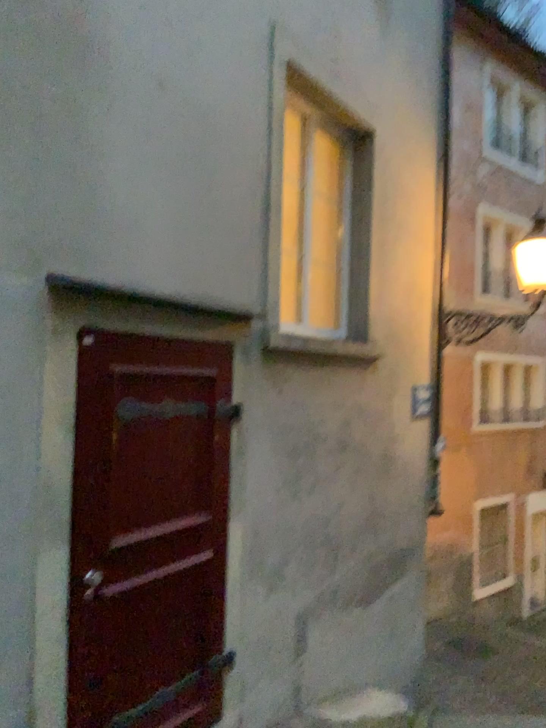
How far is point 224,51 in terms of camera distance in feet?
10.6

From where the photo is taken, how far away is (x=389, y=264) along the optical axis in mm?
4695

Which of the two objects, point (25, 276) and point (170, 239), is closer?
point (25, 276)

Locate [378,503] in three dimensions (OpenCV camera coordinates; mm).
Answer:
(806, 1116, 4586)

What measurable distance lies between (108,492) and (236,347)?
113 centimetres

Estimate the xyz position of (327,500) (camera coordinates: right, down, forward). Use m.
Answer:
(0.37, 0.97, 4.08)

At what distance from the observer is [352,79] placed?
4242 millimetres

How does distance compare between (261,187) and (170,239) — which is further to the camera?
(261,187)

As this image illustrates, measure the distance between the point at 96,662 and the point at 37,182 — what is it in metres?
1.93

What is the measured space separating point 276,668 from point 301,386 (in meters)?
1.66

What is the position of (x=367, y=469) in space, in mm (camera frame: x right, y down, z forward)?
(693, 826, 4418)

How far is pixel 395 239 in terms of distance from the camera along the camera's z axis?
4695 mm

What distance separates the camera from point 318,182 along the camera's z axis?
4.53 meters

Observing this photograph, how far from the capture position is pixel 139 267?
264cm

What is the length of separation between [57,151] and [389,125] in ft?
9.89

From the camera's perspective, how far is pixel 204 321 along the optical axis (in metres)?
3.00

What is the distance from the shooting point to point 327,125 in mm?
4535

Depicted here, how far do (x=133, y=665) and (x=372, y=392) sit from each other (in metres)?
2.55

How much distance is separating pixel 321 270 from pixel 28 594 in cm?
311

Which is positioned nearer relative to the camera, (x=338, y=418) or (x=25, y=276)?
(x=25, y=276)

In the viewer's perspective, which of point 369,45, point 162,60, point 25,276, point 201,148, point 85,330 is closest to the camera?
point 25,276

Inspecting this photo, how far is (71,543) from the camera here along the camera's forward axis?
2365mm

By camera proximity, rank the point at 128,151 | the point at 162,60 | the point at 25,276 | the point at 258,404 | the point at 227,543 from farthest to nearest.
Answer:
1. the point at 258,404
2. the point at 227,543
3. the point at 162,60
4. the point at 128,151
5. the point at 25,276
